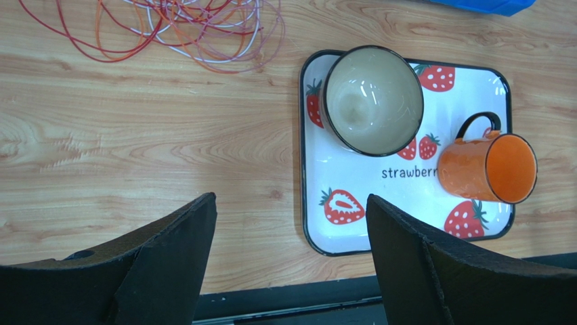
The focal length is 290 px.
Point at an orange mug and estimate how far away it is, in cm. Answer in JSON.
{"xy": [500, 175], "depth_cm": 39.8}
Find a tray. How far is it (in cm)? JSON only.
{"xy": [343, 175], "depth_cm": 39.3}
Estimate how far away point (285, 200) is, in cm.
37.3
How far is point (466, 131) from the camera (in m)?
0.452
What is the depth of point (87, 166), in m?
0.313
